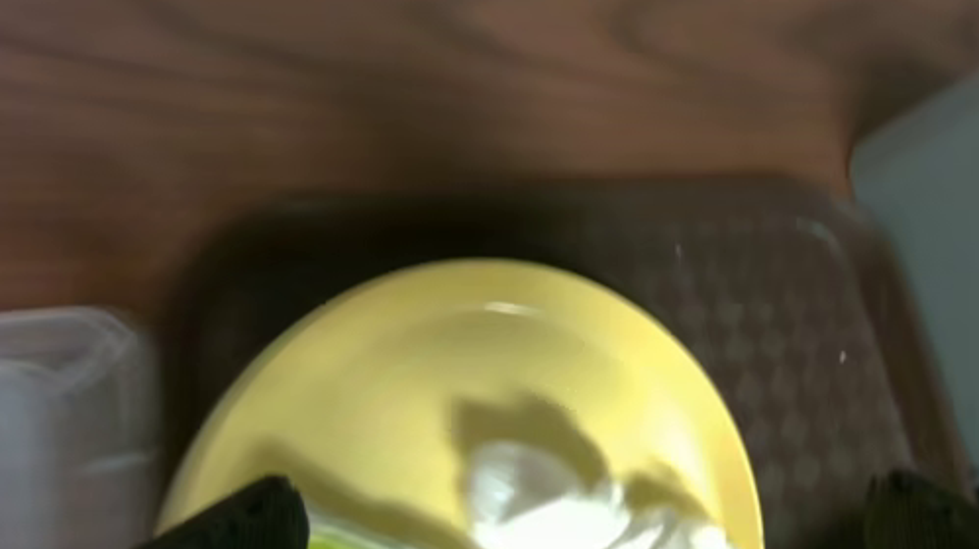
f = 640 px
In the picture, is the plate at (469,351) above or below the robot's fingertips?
The plate at (469,351) appears above the robot's fingertips in the picture.
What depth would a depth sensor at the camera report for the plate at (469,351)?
The depth is 22.2 centimetres.
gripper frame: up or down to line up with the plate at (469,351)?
It's down in the gripper's frame.
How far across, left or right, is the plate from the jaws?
Roughly 3.8 centimetres to the left for the plate.
